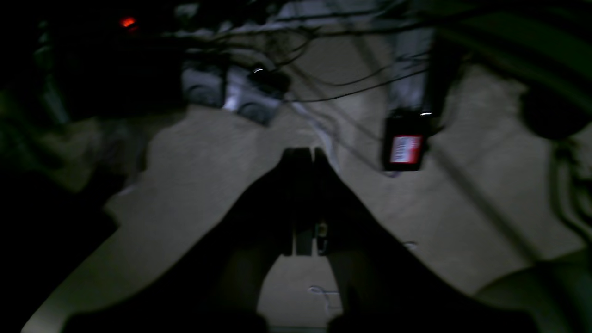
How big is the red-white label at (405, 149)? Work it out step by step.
Real size ≈ 6.8 cm
Endpoints: (405, 163), (406, 135)
Size in pixels = √((406 − 405)² + (163 − 135)²) = 28 px
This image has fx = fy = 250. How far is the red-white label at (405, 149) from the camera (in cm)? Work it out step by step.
Depth = focal length × real size ÷ size in pixels = 250 × 6.8 ÷ 28 = 60.7 cm
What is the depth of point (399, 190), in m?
0.763
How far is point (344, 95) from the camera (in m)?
0.602
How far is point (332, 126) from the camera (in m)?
0.654
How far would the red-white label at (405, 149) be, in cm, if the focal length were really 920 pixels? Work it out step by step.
Depth = focal length × real size ÷ size in pixels = 920 × 6.8 ÷ 28 = 223.4 cm
